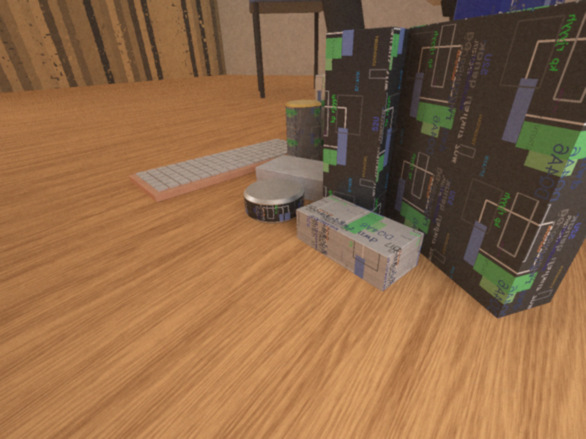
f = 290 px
how about the keyboard seen at column 206, row 170, is it farther than 330 mm from the camera
yes
Give me the depth of the box seen at column 495, row 151. Give it in mm.
approximately 217 mm
Depth of the can seen at column 304, row 129 from the viewer? Give it in mm.
approximately 522 mm
Say the depth of the surface at column 341, row 61. Give it in mm.
approximately 294 mm
How far does the camera sit from the surface at column 348, row 208? Give it in mm.
approximately 334 mm
How far away does the surface at column 55, row 249 sit from the point where this was shot? Give it in mm.
approximately 349 mm
